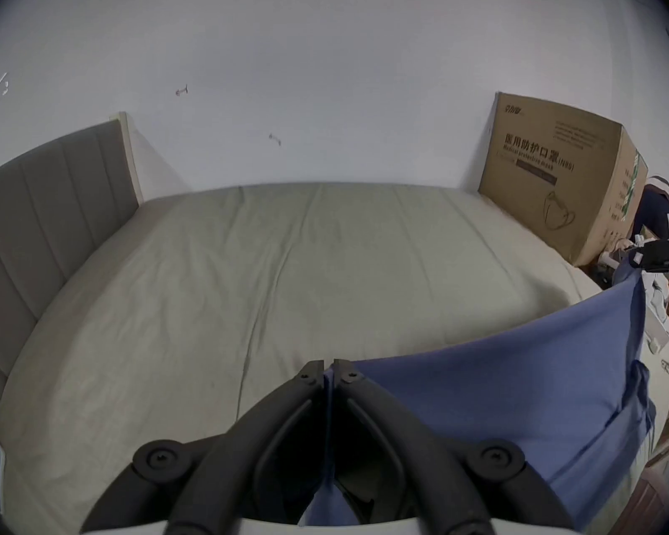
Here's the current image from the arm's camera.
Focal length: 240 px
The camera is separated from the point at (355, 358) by 290 mm.
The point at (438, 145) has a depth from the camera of 843 mm.
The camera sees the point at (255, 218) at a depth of 588 mm.
